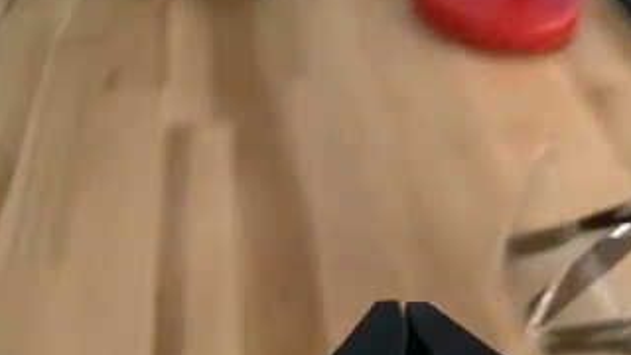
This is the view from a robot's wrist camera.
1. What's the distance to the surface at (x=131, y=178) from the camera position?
Measured from the camera, the surface at (x=131, y=178) is 15.7 inches away.
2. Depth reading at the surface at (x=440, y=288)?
The distance between the lens and the surface at (x=440, y=288) is 13.6 inches.
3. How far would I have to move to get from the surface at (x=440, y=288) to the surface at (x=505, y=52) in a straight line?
Measured point to point, the surface at (x=440, y=288) and the surface at (x=505, y=52) are 9.8 inches apart.
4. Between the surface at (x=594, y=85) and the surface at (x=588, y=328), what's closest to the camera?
Of the surface at (x=594, y=85) and the surface at (x=588, y=328), the shallower in depth is the surface at (x=588, y=328).
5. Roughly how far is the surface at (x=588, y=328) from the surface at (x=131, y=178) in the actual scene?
The vector from the surface at (x=588, y=328) to the surface at (x=131, y=178) has a length of 10.7 inches.
